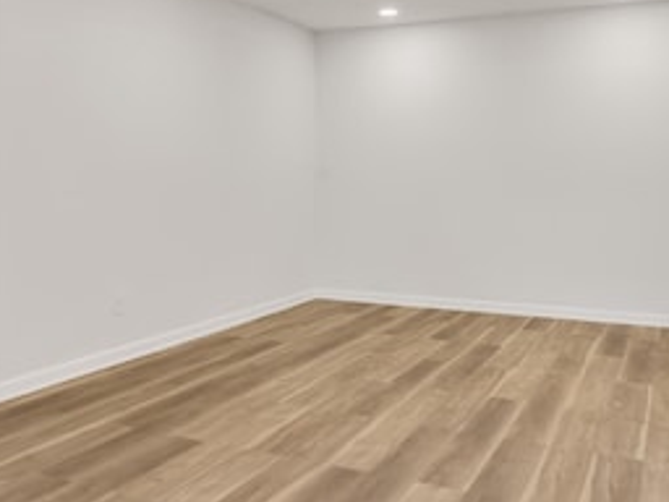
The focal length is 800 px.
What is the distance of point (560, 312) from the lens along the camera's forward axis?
6550mm

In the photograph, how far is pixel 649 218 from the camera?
623 centimetres

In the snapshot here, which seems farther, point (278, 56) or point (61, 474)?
point (278, 56)

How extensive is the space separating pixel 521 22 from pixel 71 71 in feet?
12.3

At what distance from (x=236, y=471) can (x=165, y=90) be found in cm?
289

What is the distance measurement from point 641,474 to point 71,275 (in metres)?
3.07

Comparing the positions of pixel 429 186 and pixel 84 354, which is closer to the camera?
pixel 84 354

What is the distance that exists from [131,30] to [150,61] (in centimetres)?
25

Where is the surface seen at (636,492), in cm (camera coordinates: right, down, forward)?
(114, 90, 319)

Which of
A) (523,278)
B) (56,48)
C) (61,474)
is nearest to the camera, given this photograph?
(61,474)

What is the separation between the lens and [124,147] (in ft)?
16.1

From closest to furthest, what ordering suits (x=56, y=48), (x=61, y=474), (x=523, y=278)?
(x=61, y=474) < (x=56, y=48) < (x=523, y=278)

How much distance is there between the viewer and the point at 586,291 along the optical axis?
6.48 meters

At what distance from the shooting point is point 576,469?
340 centimetres

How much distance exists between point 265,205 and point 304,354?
1.76 metres

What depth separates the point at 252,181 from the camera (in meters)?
6.38

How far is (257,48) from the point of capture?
250 inches

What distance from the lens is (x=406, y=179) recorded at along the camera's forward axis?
7.02 m

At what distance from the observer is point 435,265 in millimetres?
6962

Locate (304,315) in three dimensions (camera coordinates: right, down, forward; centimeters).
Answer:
(-26, 51, 661)

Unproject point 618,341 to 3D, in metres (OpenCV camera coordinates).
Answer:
(1.96, 0.61, 5.73)

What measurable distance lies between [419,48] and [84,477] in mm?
4837

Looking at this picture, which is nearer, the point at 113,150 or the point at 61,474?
the point at 61,474
